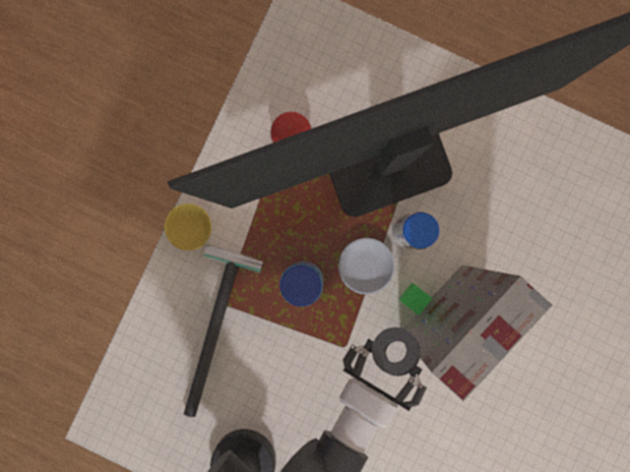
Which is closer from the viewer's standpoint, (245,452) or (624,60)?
(245,452)

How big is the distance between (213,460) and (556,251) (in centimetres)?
75.1

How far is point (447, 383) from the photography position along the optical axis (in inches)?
28.13

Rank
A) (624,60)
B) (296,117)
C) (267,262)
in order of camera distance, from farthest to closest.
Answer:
(624,60) → (267,262) → (296,117)

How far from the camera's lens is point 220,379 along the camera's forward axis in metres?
1.032

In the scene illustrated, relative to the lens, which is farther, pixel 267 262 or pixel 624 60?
pixel 624 60

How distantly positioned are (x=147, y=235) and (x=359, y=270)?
0.860 meters

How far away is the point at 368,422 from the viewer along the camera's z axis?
0.723 m

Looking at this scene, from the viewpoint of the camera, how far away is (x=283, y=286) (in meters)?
0.917

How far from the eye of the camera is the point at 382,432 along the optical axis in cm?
102.5

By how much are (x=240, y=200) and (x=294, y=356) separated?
35.8 centimetres

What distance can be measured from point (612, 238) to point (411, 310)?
40.7 cm

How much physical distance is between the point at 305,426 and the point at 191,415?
21.5cm

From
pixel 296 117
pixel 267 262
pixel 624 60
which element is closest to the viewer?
pixel 296 117

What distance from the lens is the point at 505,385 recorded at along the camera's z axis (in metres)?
1.021

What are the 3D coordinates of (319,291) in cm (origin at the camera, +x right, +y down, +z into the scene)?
(0.7, 9.4, 91.6)

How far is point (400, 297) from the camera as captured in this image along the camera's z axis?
3.354ft

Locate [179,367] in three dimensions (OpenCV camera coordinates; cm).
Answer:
(-25.9, 25.1, 103.4)

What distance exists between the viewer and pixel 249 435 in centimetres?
99.9

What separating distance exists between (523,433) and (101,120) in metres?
1.414

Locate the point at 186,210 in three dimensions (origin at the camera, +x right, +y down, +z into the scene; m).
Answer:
(-0.243, -0.048, 1.025)

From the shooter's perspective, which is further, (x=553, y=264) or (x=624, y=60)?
(x=624, y=60)

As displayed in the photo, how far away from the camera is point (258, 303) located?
1.030 metres
